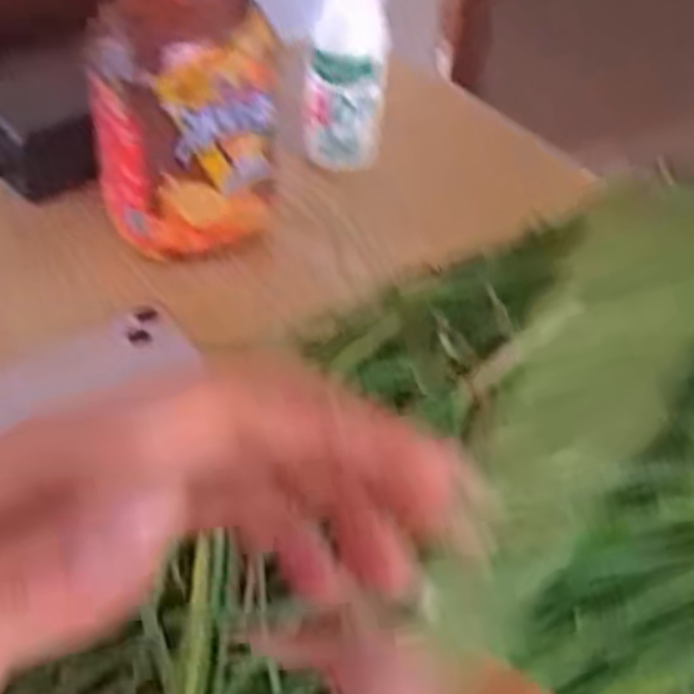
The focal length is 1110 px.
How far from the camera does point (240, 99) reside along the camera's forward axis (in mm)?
640

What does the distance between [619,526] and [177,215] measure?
0.344 m

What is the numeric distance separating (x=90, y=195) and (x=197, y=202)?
11.8 cm

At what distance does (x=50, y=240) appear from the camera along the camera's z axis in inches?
29.62

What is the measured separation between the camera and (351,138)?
0.769 meters

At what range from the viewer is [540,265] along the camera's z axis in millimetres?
600

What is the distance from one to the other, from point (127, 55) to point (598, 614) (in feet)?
1.261

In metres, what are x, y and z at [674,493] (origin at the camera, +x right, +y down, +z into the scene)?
(0.134, 0.060, 0.445)

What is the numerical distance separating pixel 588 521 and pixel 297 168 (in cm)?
39.6

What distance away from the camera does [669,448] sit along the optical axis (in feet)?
1.515

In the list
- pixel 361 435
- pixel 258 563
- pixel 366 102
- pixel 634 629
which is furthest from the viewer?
pixel 366 102

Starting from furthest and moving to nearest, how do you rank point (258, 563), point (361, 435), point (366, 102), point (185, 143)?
point (366, 102) > point (185, 143) > point (258, 563) > point (361, 435)

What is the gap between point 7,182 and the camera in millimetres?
729

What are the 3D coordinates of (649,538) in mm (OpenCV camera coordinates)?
(122, 77, 441)

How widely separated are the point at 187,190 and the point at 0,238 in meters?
0.168

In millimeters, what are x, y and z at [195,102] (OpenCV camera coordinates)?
(-84, -136, 625)

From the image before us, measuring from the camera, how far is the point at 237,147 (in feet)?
2.132

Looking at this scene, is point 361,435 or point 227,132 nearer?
point 361,435

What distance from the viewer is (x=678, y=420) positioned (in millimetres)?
469

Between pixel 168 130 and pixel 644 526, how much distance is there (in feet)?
1.155

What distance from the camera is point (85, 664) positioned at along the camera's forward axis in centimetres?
46.5

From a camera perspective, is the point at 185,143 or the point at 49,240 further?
the point at 49,240

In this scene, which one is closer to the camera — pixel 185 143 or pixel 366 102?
pixel 185 143
